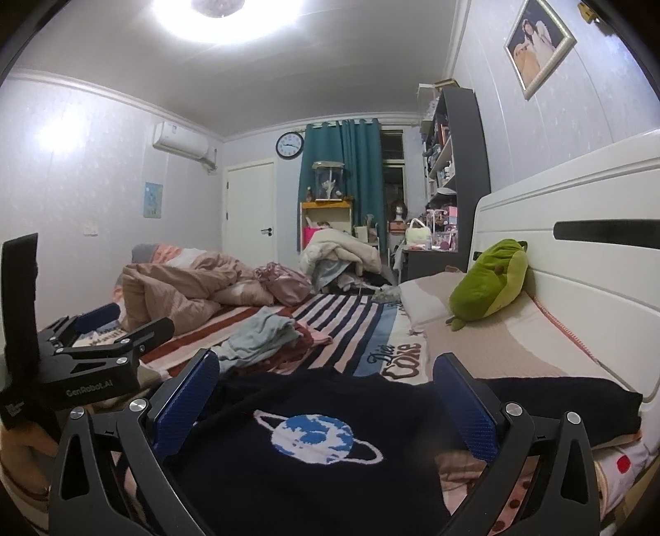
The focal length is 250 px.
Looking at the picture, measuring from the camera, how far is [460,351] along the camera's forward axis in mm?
560

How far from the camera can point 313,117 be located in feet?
10.28

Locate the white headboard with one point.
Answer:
(578, 256)

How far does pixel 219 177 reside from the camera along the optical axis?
3616mm

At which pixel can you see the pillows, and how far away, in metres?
(474, 330), 0.643 metres

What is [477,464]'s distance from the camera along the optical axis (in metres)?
0.24

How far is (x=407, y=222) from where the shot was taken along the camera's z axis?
311.0cm

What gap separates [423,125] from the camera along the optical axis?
6.924ft

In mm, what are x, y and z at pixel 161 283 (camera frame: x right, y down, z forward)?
(-598, 10, 806)

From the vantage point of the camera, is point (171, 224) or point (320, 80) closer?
point (320, 80)

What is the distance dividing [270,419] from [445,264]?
1.48 m

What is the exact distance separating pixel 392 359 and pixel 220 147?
163.18 inches

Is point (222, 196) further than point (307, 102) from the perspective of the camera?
Yes

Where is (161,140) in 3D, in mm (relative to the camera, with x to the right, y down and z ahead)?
(-1907, -1655, 2214)

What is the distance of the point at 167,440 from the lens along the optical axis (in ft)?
0.21

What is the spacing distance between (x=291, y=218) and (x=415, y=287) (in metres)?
2.51

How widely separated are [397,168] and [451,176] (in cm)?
177.0

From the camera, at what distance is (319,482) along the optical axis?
0.897 ft

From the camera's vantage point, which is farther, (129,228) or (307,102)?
(307,102)
